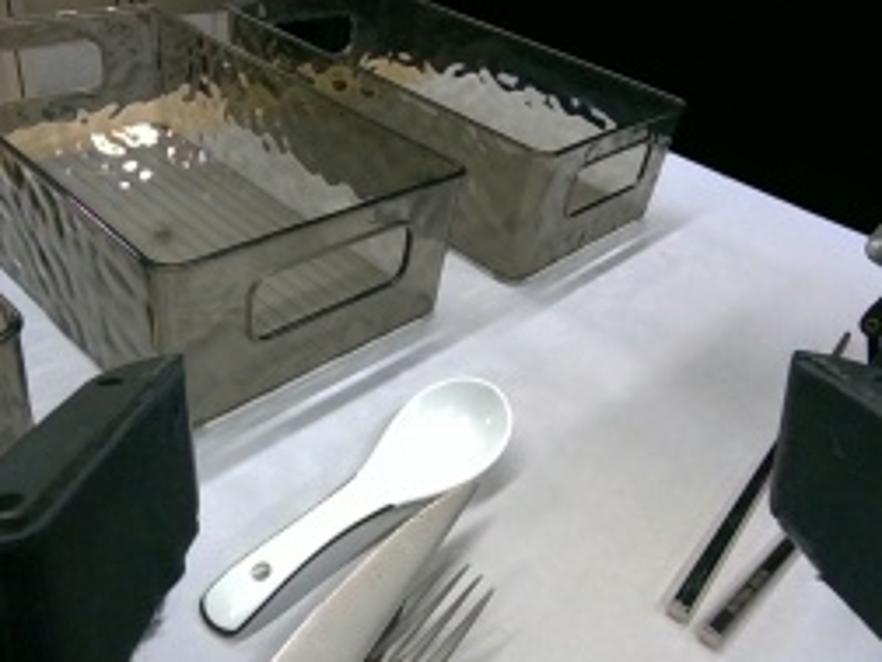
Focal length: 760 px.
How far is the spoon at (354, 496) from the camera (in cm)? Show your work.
Physical span ≈ 12.9 cm
Edges: (204, 597), (501, 399)
Apparent span = √((501 − 204)² + (597 − 399)²) = 357 px
Depth = focal length × physical span / apparent span = 760 × 12.9 / 357 = 27.5 cm
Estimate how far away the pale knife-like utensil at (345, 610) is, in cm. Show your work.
Physical span ≈ 1.9 cm
Edges: (327, 597), (378, 635)
Apparent span = √((378 − 327)² + (635 − 597)²) = 64 px
Depth = focal length × physical span / apparent span = 760 × 1.9 / 64 = 22.6 cm
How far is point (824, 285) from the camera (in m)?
0.465
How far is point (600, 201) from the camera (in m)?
0.434
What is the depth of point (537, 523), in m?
0.280
